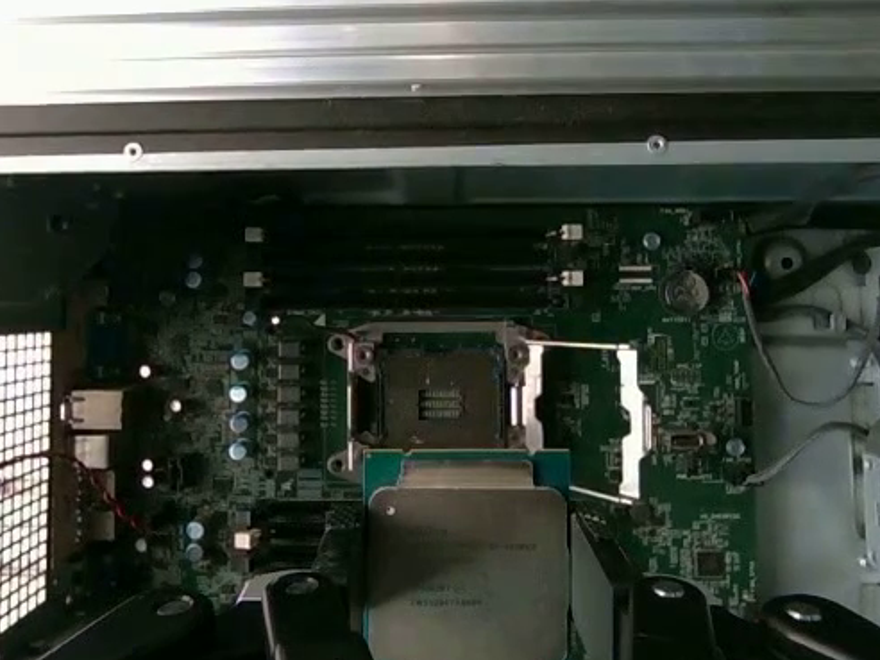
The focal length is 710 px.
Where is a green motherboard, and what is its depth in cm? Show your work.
Pixel: (236, 306)
Edge pixels: (126, 408), (750, 408)
Span in pixels = 750 - 126 = 624 px
True span: about 28.3 cm
Distance = focal length * true span / span in pixels = 710 * 28.3 / 624 = 32.2 cm
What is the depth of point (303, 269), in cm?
33.2
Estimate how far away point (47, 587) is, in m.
0.292
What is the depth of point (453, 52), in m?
0.352
